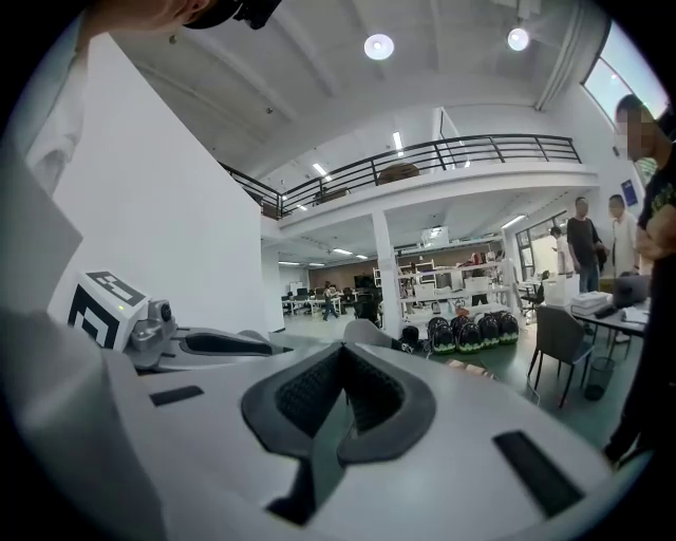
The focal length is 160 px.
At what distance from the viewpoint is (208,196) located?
1.010m

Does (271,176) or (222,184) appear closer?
(222,184)

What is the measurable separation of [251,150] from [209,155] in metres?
4.217

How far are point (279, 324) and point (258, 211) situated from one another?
4.223 metres

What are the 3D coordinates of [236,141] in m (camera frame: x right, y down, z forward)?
(-3.114, -3.807, 3.517)

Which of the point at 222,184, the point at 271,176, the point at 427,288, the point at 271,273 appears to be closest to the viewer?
the point at 222,184

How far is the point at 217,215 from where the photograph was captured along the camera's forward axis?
1087 mm

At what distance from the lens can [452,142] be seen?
2.217m

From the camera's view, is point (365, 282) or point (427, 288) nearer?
point (427, 288)

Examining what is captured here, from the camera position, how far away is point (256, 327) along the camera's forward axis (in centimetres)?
132.4

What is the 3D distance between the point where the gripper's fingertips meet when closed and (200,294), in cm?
126.3

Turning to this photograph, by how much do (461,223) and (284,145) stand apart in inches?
222.45

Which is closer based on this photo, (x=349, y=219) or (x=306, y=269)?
(x=349, y=219)

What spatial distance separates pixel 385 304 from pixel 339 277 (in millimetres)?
4321

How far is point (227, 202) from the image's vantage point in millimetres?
1190

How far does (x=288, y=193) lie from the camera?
3.893m

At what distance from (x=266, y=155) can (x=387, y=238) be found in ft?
14.731

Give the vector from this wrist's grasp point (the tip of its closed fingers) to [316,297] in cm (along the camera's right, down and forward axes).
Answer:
(-97.4, 117.4, 639.6)

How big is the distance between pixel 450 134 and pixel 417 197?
8.271 feet

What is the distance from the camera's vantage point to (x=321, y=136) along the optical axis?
3526 mm

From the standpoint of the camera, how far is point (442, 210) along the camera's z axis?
3274mm

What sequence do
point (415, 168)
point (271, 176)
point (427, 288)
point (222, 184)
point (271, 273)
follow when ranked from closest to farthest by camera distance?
point (222, 184) → point (427, 288) → point (415, 168) → point (271, 273) → point (271, 176)

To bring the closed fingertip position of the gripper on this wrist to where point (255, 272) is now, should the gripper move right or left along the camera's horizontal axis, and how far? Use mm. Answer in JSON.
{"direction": "left", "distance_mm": 800}

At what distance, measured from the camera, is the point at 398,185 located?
247.8 cm

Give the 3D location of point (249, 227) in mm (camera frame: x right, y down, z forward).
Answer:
(-879, -392, 1410)

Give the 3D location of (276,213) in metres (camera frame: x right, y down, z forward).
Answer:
(-1.646, -1.395, 3.840)

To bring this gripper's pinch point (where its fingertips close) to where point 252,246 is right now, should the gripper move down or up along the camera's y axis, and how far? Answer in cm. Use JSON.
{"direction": "up", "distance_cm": 25.8}
